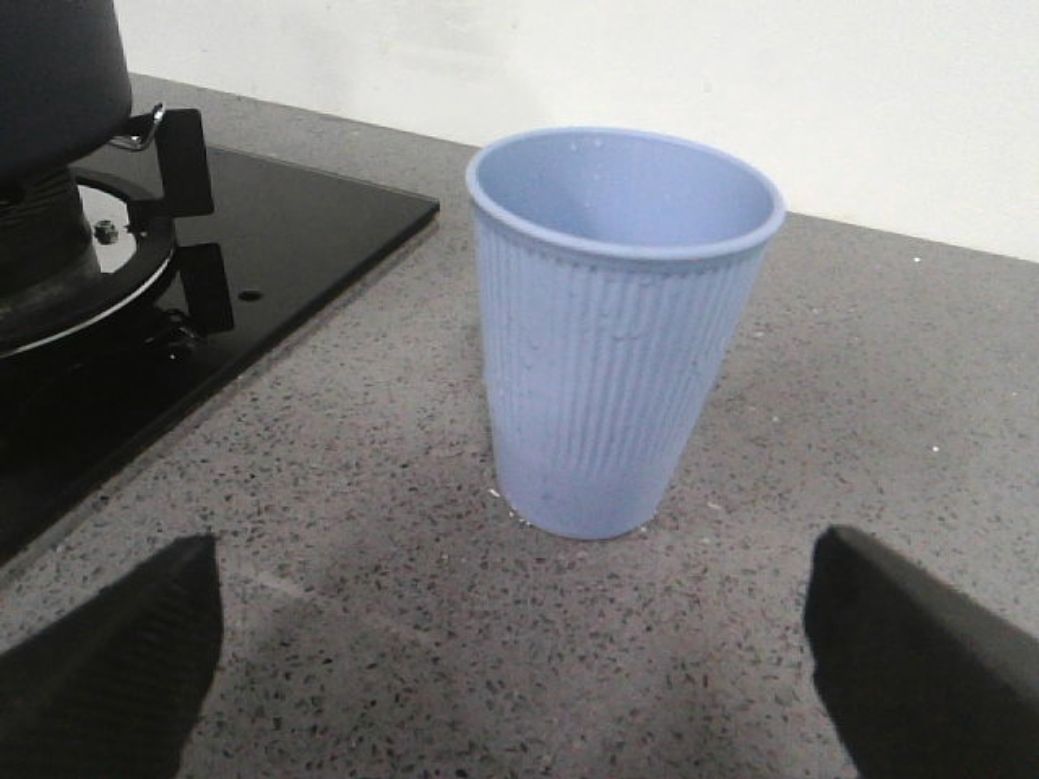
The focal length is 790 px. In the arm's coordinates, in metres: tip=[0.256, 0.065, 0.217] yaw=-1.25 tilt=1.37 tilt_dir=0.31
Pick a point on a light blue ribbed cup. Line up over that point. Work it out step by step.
Light blue ribbed cup: at (604, 218)
Where the gripper would land: below the image
Offset right in the image ≈ 0.024 m
Offset up in the image ≈ 0.139 m
Image right, in the arm's axes = (cos(yaw), sin(yaw)) = (cos(-1.25), sin(-1.25)) = (0.315, -0.949)
Image up, in the arm's axes = (-sin(yaw), cos(yaw)) = (0.949, 0.315)
Move = offset right × image right + offset up × image up = 0.024 × (0.315, -0.949) + 0.139 × (0.949, 0.315) = (0.139, 0.021) m
Goal = tip + move = (0.256, 0.065) + (0.139, 0.021) = (0.395, 0.086) m
Distance to move = √(0.139² + 0.021²) = 0.141 m
Lined up before the move (within 0.02 m)? 0.141 ≥ 0.02, so no
